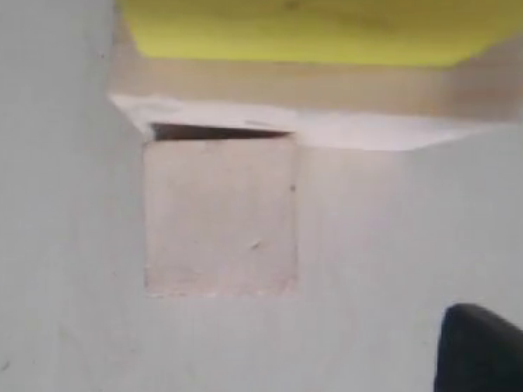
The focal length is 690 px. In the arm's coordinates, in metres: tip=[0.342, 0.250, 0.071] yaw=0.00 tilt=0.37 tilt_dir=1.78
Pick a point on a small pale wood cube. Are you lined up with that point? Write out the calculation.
Small pale wood cube: pixel (218, 194)
Spot straight below the gripper: (200, 300)
Offset right in the picture: about 0.005 m
Offset up in the picture: about 0.027 m
Picture right, in the arm's axes = (cos(yaw), sin(yaw)) = (cos(0.00), sin(0.00)) = (1.000, 0.000)
Picture up, in the arm's axes = (-sin(yaw), cos(yaw)) = (0.000, 1.000)
Move = offset right * picture right + offset up * picture up = 0.005 * (1.000, 0.000) + 0.027 * (0.000, 1.000) = (0.005, 0.027) m
New position = tip + move = (0.342, 0.250) + (0.005, 0.027) = (0.347, 0.277) m
Distance to move = sqrt(0.005^2 + 0.027^2) = 0.027 m
Lined up (within 0.02 m)? 0.027 >= 0.02, so no
